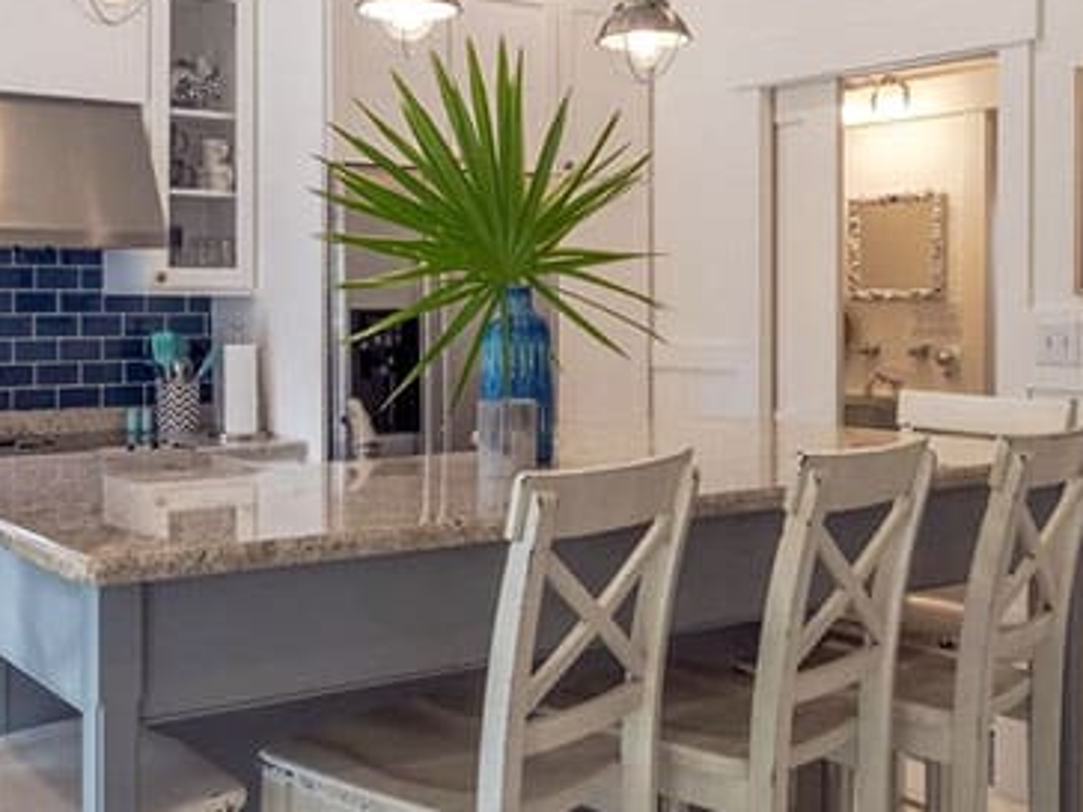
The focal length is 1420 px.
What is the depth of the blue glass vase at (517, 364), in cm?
234.2
